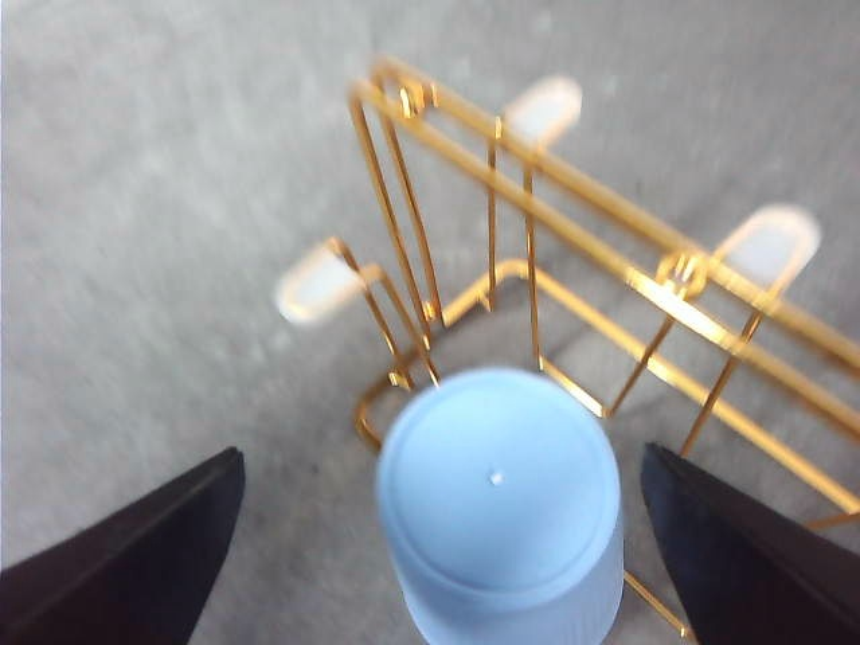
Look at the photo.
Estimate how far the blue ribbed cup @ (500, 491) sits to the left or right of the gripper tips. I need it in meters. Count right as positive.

+0.013

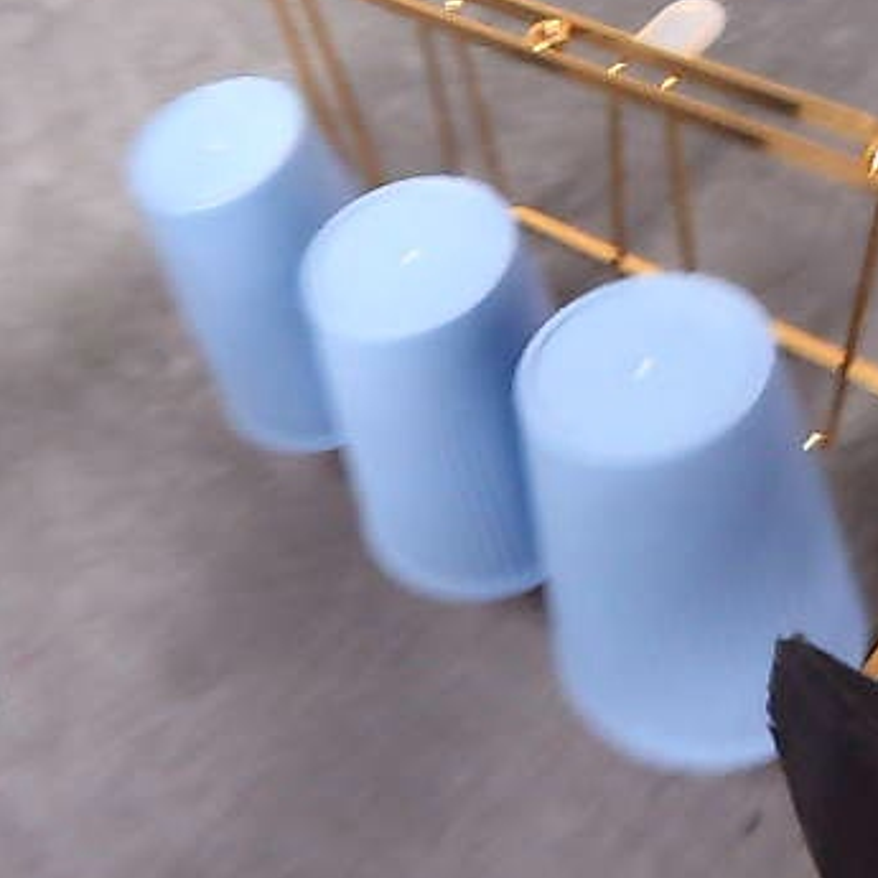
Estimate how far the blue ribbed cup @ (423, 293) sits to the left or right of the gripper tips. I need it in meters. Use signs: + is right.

+0.010

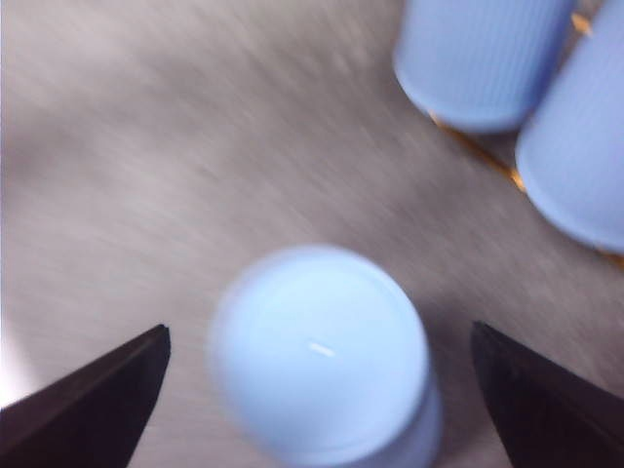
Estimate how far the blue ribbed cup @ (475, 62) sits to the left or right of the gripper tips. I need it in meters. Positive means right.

+0.069

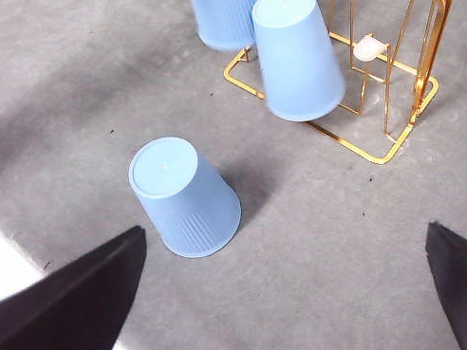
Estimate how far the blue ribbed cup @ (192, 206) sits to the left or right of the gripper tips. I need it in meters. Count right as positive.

-0.076

